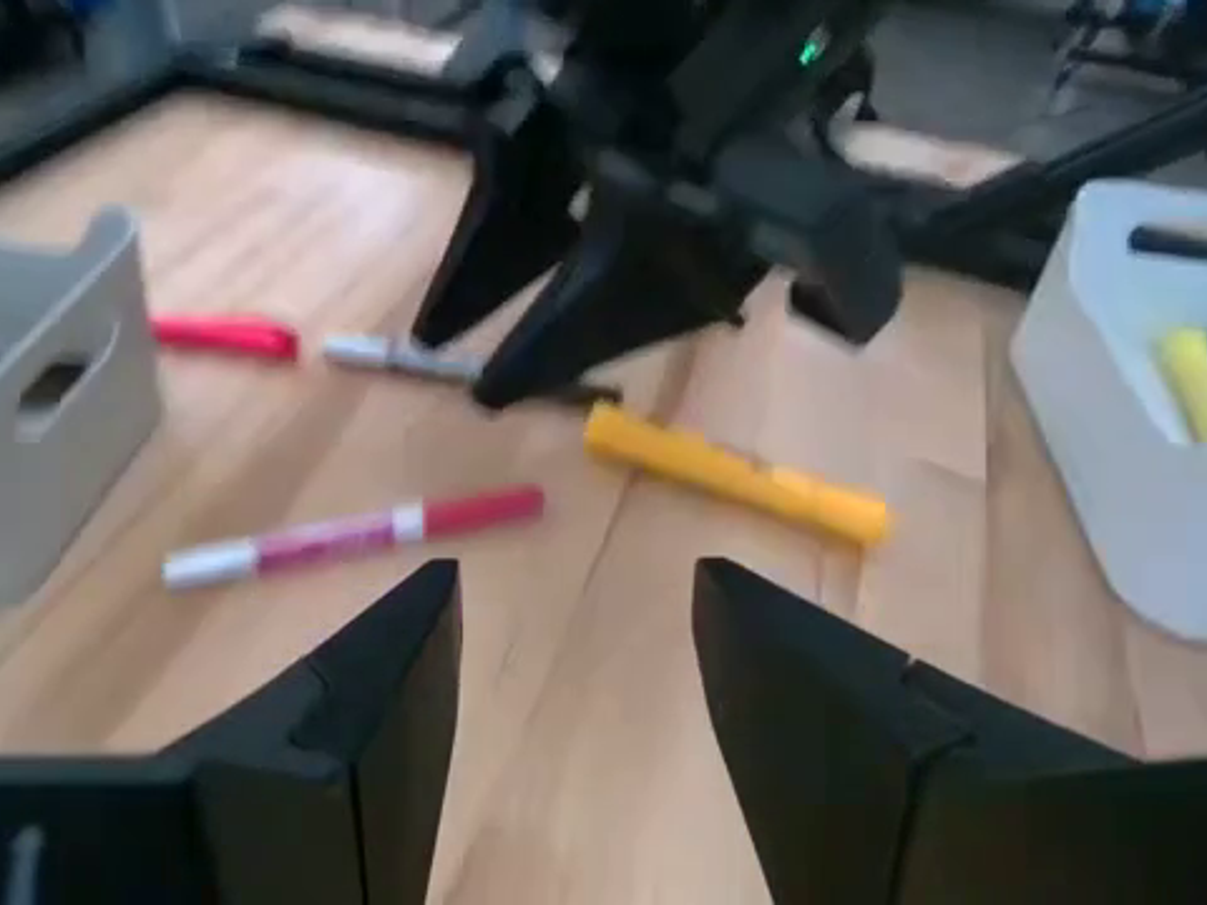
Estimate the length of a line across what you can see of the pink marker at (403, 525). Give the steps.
Real size ≈ 13.6 cm
Edges: (165, 573), (545, 497)
Apparent size = √((545 − 165)² + (573 − 497)²) = 388 px
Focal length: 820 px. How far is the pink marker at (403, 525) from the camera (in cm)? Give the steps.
Depth = focal length × real size / apparent size = 820 × 13.6 / 388 = 28.7 cm
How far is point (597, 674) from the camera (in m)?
0.265
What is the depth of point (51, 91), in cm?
253.6
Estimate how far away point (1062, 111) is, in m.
2.937
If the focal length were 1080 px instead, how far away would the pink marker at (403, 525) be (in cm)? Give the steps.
Depth = focal length × real size / apparent size = 1080 × 13.6 / 388 = 37.9 cm
